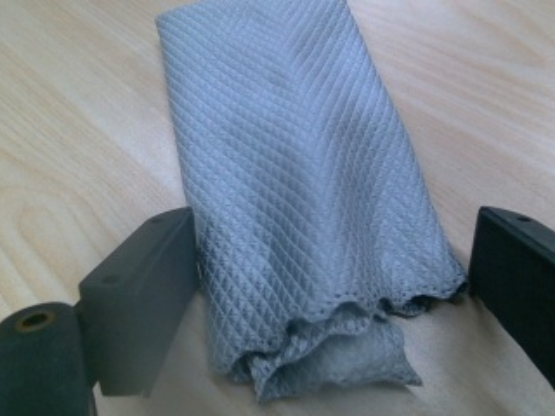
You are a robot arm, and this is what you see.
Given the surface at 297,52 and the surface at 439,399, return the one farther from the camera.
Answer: The surface at 297,52
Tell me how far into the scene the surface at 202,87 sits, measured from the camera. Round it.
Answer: Around 5 in
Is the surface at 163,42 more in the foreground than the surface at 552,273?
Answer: Nope
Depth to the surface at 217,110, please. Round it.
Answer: Around 5 in
